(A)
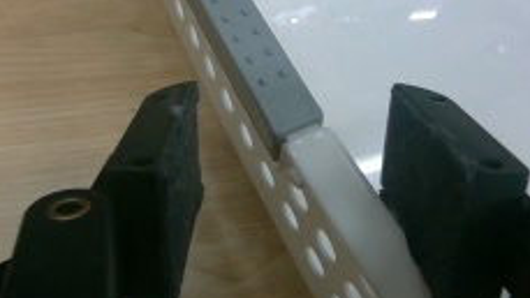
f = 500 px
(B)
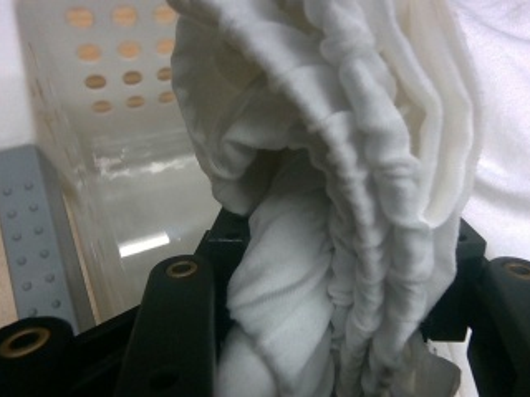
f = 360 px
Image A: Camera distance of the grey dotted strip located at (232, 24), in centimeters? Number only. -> 10.5
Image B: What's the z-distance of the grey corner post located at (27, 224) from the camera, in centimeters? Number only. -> 8.7
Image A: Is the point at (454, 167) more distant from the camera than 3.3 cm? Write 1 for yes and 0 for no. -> 1
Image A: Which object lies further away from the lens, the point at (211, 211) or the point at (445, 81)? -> point at (445, 81)
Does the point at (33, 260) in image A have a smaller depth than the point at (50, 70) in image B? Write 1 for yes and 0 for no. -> 1
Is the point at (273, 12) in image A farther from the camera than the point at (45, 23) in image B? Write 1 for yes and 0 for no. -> 1
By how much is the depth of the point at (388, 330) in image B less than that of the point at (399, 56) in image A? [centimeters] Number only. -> 14.6
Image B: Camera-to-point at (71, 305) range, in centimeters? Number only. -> 8.2
